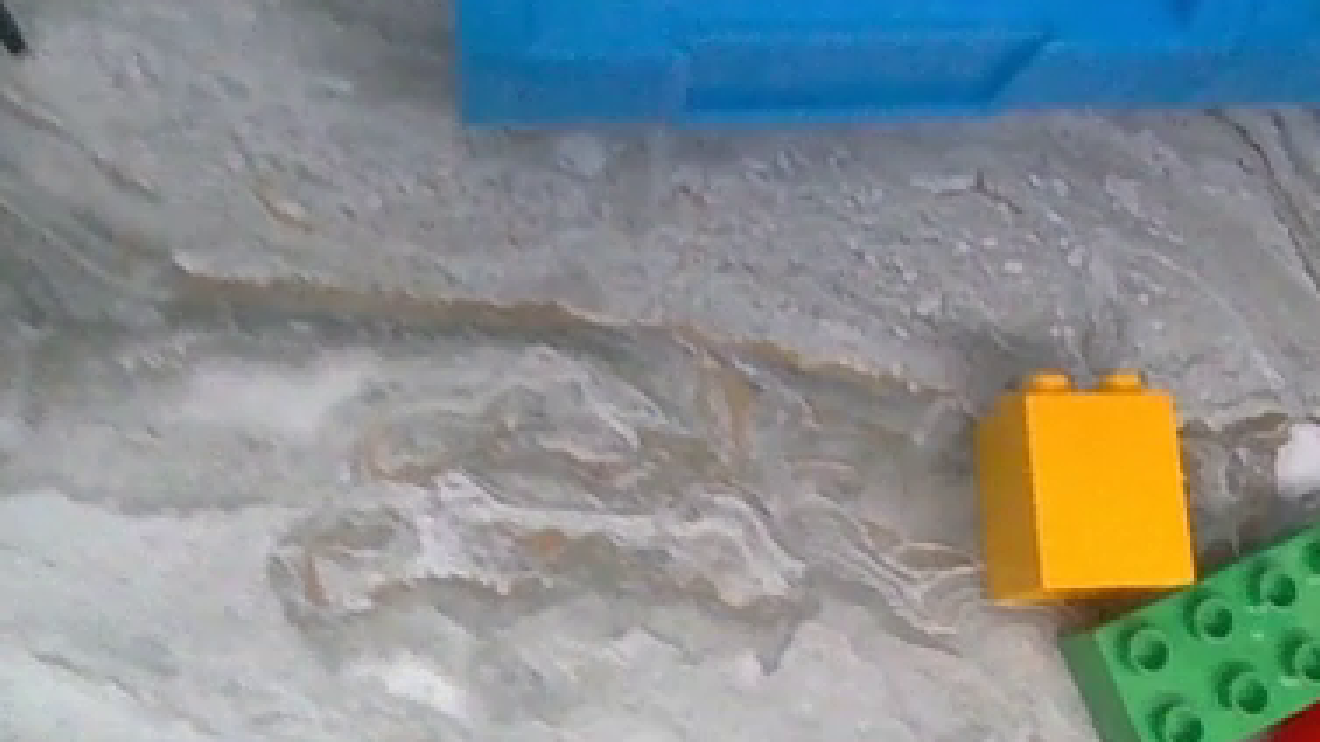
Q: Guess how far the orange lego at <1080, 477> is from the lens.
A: 26.8cm
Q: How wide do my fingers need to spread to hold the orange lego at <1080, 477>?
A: 4.0cm
